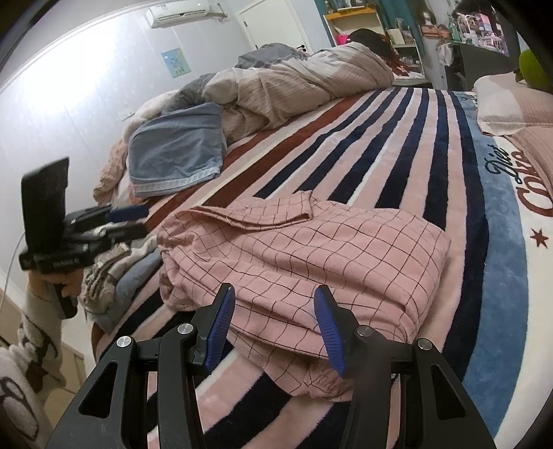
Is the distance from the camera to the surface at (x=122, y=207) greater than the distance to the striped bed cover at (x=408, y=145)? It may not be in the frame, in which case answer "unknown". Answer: No
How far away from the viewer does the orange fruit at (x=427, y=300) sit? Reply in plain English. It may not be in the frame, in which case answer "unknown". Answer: unknown
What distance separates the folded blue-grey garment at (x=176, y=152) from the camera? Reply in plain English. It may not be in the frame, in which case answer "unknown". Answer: Depth: 19.9 inches.
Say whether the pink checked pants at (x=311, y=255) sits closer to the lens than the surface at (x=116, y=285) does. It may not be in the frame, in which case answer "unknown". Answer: Yes
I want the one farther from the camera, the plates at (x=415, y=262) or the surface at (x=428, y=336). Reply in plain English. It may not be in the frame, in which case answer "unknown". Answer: unknown
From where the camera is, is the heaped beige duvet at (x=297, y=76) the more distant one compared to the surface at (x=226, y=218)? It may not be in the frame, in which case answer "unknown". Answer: Yes
